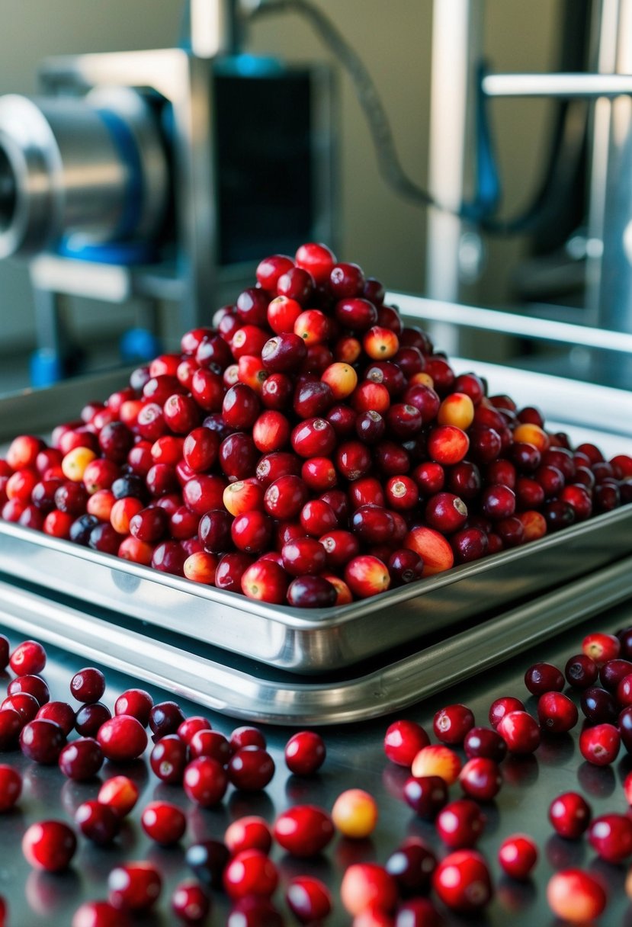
**Question:** Estimate the distance between the camera and the red cranberry near [463, 880]. Answer in a sentence.
**Answer:** The camera sees the red cranberry near [463, 880] at a depth of 0.420 meters.

**Question:** Edge to edge, how wide is the red cranberry near [463, 880]? Answer in a sentence.
**Answer:** To grasp the red cranberry near [463, 880], the gripper must open about 0.015 meters.

